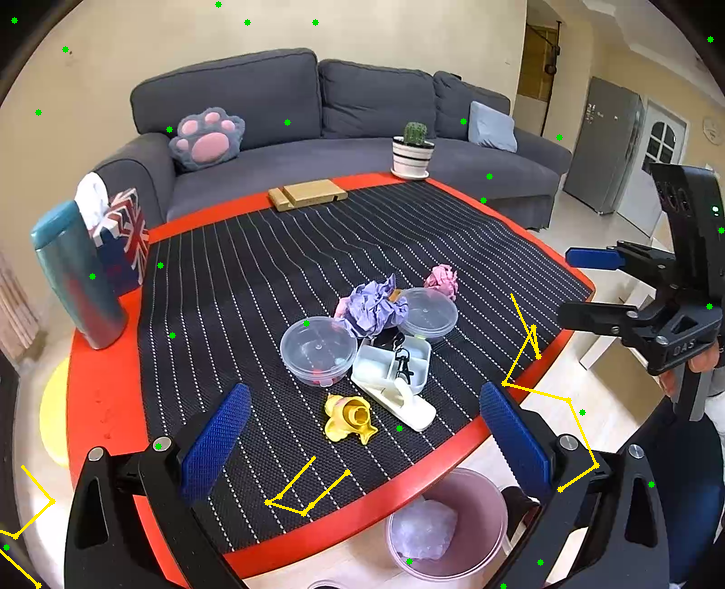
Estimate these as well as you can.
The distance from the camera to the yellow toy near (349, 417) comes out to 173 mm.
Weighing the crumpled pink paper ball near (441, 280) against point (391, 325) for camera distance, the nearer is point (391, 325).
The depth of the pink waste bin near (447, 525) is 445 mm.
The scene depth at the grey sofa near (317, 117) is 1010 mm.
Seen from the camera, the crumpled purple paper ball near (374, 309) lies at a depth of 201 mm.
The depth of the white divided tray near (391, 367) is 209 mm.
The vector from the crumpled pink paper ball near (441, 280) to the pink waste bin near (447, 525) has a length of 536 mm.
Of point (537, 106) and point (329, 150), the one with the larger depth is point (537, 106).
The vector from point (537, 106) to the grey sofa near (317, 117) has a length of 3129 mm.
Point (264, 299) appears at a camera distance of 273 mm.
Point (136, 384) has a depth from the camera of 186 mm.
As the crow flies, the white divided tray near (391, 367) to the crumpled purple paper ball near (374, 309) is 48 mm.
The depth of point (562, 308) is 136 mm.
